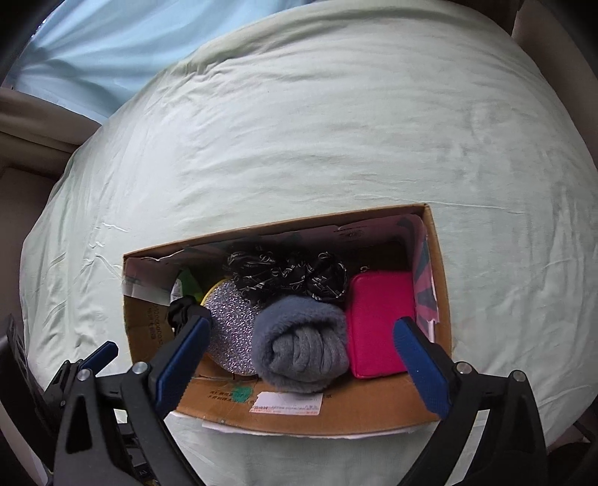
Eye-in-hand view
**Question:** Please report the distance between the lens and the surface at (161, 314).
**Answer:** Approximately 24.4 cm.

**Question:** Which has the lower depth value, the surface at (272, 150) or the surface at (359, 228)?
**Answer:** The surface at (359, 228).

**Question:** how far away is the surface at (446, 168) from the camera in this shot
**Answer:** Approximately 21.0 cm.

**Question:** Please report the distance between the lens and the surface at (441, 145).
**Answer:** Approximately 21.3 cm.

